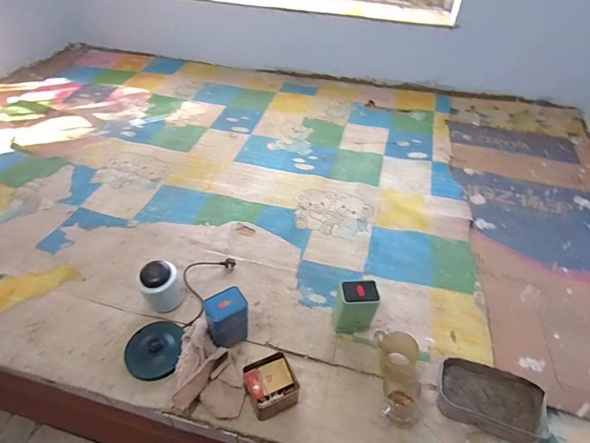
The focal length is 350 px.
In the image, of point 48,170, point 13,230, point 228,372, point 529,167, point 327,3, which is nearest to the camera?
point 228,372

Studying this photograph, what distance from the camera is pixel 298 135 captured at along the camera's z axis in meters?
1.47

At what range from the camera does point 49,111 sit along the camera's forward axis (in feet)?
4.82

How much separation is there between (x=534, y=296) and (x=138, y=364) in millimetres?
1000

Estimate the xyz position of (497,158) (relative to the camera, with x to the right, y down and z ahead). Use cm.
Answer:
(79.0, -24.4, 137.4)

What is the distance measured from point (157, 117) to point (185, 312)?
3.226ft

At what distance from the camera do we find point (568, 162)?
4.436 ft

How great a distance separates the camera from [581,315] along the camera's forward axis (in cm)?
90.9

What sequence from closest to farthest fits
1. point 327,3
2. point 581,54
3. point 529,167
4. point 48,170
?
point 48,170 < point 529,167 < point 581,54 < point 327,3

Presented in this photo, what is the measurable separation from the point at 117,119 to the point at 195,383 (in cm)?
120.2

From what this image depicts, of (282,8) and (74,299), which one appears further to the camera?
(282,8)

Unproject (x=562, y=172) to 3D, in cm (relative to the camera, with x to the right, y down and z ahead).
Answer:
(99.7, -18.1, 131.5)

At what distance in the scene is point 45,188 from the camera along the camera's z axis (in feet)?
3.83

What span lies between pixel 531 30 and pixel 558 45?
0.432 feet

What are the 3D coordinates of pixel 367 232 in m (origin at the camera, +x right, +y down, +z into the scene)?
(0.225, 0.034, 1.099)

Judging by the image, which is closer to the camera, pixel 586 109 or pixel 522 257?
pixel 522 257

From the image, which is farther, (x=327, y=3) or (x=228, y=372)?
(x=327, y=3)

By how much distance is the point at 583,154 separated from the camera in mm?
1381

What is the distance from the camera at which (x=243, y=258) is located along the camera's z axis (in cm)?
101.7

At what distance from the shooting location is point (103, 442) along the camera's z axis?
1.20m

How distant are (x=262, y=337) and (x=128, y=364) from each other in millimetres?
302

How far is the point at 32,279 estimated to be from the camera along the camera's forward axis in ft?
3.02

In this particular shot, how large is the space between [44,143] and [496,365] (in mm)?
1631
